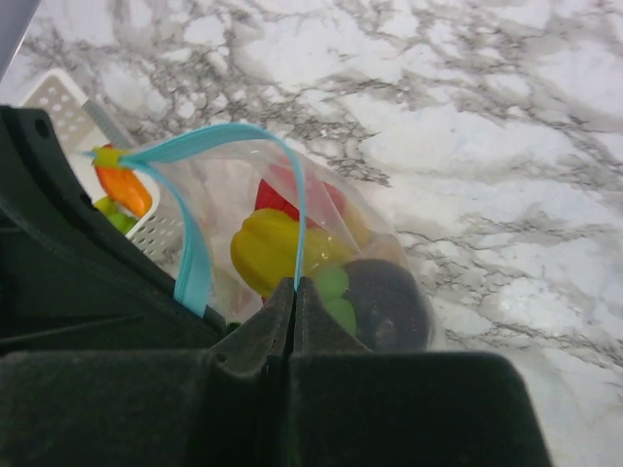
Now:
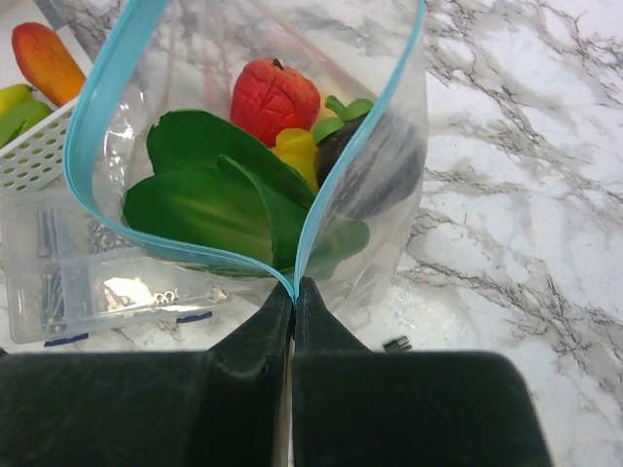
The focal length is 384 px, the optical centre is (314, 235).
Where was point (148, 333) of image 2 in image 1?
hidden
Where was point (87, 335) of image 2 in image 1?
hidden
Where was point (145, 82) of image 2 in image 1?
[203, 174]
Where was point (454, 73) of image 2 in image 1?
[508, 110]
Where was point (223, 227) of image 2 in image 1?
hidden
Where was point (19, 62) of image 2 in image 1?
[102, 184]
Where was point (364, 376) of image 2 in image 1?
on the gripper
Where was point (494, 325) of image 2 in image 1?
[595, 389]
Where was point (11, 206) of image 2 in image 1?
hidden
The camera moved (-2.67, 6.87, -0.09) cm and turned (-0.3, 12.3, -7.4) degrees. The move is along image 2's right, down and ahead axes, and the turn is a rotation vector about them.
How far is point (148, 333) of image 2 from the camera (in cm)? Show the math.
Match in image 1: hidden, so can't triangulate
Depth ≈ 37.0 cm
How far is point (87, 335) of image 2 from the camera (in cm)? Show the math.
Match in image 1: hidden, so can't triangulate
Depth ≈ 36.4 cm
